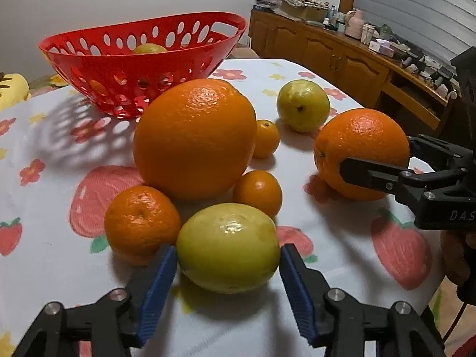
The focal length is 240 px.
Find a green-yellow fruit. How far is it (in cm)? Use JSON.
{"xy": [228, 247], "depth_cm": 10.4}
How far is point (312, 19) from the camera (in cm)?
139.4
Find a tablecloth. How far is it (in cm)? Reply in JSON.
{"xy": [39, 278], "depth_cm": 11.2}
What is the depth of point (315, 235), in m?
0.164
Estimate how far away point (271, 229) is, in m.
0.117
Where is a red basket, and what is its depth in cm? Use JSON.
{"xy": [143, 59], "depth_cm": 15.3}
